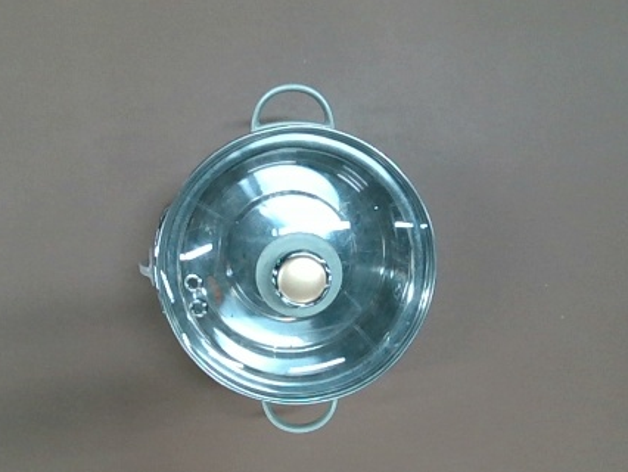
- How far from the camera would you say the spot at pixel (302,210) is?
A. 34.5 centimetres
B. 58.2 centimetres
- B.
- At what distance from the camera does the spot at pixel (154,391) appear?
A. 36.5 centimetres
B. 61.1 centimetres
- B.
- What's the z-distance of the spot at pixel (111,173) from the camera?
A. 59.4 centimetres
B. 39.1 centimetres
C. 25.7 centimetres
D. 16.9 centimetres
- A.
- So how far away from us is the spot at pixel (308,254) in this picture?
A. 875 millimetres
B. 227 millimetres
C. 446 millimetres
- C.
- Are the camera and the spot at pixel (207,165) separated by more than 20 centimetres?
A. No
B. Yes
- B.
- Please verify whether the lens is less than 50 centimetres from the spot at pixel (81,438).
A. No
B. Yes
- A.
